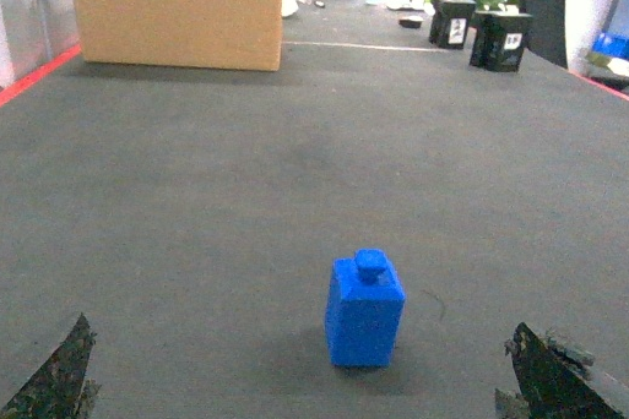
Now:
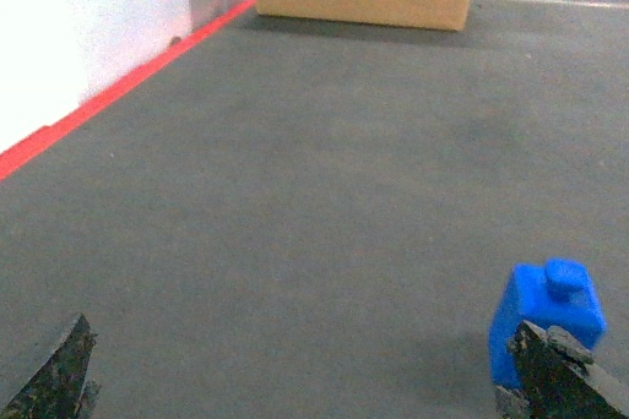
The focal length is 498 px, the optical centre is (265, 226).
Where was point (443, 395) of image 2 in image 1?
[292, 385]
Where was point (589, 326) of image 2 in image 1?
[393, 299]
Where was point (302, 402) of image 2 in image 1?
out of view
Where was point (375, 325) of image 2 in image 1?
[227, 336]
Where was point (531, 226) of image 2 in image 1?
[350, 230]
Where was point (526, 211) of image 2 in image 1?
[345, 219]
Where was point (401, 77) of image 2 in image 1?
[228, 114]
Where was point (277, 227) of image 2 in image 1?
[124, 261]
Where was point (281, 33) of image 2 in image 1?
[109, 79]
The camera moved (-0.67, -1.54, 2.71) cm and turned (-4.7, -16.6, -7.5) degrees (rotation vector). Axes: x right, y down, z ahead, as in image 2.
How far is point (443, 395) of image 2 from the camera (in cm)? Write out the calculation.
In image 1: (292, 385)
Lens distortion: small
With the camera's turn undone = (292, 385) rotated by (4.7, 16.6, 7.5) degrees = (421, 360)
Shift in y = 360 − 395 = -35 px
Pixels from centre = 360 − 226 = 134 px
Depth = (focal length × move down − pixels from centre × move ahead) ÷ shift = (498 × (-1.54) − 134 × 2.71) ÷ (-35) = (-766.92 − 363.14) ÷ (-35) = -1130.06 ÷ (-35) = 32.3 cm
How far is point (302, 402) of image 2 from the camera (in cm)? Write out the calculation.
In image 1: out of view, so can't triangulate
Depth by eye ≈ 32.4 cm
